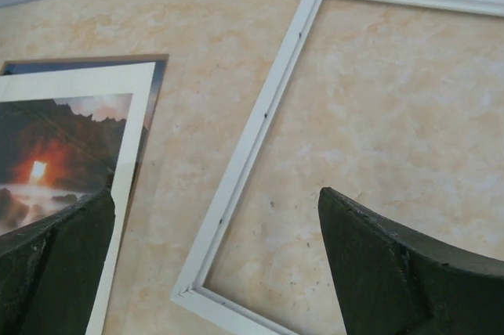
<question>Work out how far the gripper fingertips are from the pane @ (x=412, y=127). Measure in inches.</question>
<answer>12.0 in.</answer>
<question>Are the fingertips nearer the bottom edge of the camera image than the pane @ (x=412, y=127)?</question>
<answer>Yes.</answer>
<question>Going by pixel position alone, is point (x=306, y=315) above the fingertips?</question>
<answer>No.</answer>
